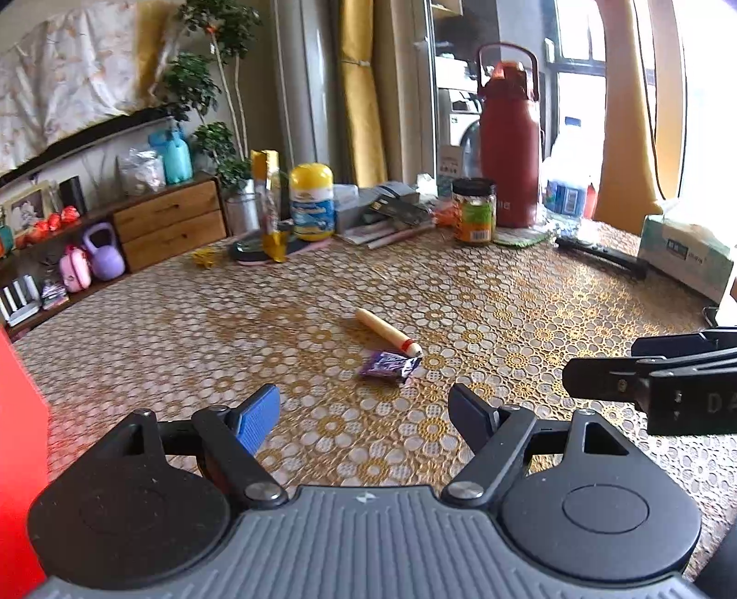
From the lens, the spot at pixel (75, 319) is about 37.2 cm away.
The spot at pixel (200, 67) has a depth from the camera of 114.3 cm.
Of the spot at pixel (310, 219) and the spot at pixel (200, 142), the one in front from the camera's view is the spot at pixel (310, 219).
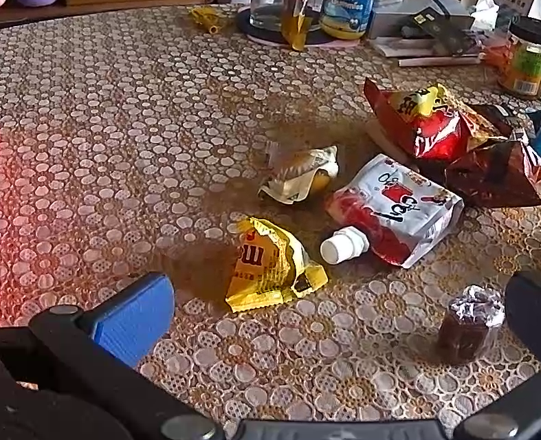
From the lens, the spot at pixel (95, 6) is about 152.7 cm away.
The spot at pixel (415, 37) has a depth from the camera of 61.2 cm.
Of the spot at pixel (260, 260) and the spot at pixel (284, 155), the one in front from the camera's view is the spot at pixel (260, 260).
